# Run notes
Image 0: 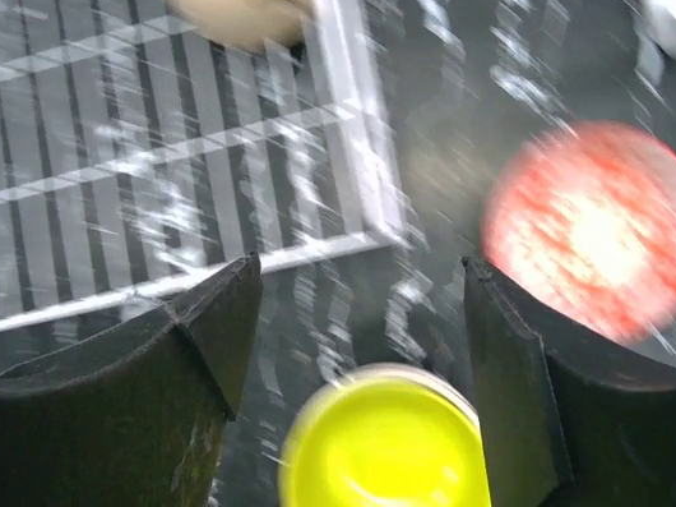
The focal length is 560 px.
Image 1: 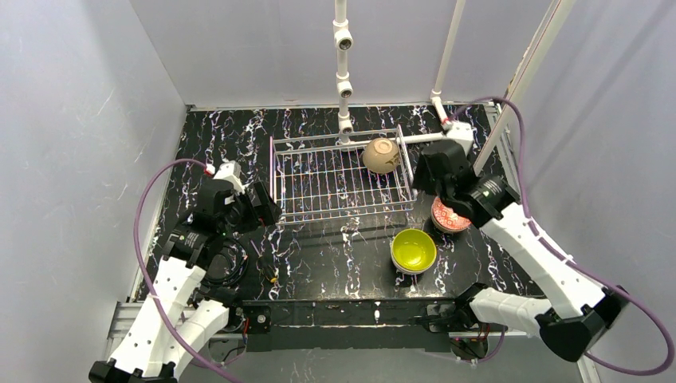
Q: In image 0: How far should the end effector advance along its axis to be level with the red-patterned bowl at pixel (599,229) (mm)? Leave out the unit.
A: 106
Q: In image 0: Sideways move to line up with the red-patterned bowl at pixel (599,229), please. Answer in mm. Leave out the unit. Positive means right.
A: 128
